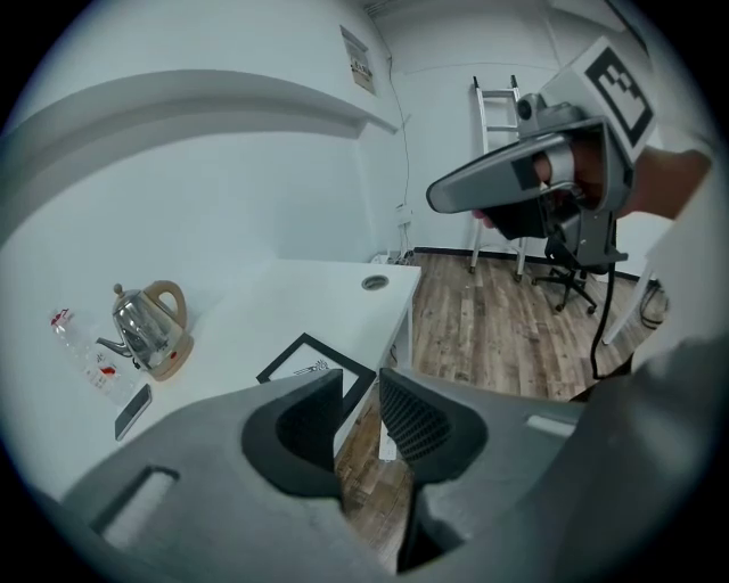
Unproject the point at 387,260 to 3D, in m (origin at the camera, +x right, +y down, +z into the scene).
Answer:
(0.169, -0.214, 1.271)

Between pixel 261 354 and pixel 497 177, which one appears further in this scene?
pixel 261 354

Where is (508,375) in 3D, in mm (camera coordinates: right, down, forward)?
(845, 513, 775)

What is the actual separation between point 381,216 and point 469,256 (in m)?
1.193

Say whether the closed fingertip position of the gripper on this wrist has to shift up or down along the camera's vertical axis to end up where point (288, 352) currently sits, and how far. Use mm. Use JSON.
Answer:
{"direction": "down", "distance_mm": 57}

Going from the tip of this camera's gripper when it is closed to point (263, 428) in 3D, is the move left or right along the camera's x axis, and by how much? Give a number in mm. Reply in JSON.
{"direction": "left", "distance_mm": 45}

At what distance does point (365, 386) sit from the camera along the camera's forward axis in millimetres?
203

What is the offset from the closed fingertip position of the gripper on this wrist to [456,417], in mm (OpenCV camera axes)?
(26, -5, -59)

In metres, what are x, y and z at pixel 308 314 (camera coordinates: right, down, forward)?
(-0.125, 0.058, 0.362)

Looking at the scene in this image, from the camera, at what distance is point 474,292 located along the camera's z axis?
1.382 metres

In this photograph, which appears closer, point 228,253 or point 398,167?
point 228,253

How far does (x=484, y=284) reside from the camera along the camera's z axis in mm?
1431

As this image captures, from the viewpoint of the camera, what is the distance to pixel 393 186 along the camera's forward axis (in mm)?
1550

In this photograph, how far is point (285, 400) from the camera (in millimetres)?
65

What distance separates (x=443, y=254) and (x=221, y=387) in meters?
2.201

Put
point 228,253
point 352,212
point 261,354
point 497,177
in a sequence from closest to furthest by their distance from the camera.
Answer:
1. point 497,177
2. point 261,354
3. point 228,253
4. point 352,212

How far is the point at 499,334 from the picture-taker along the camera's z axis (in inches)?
39.54

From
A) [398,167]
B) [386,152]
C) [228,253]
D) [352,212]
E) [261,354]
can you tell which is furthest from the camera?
[398,167]

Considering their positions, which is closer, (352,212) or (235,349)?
(235,349)

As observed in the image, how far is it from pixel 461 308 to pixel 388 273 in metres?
1.120

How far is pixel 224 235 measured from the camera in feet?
1.594

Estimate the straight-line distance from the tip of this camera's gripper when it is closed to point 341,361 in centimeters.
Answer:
14.8

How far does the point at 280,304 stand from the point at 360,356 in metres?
0.268

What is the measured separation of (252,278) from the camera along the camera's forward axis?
586 millimetres

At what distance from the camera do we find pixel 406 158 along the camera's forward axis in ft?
4.913

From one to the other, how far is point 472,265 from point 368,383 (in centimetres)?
180.2

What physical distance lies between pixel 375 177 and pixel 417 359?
1.441 m
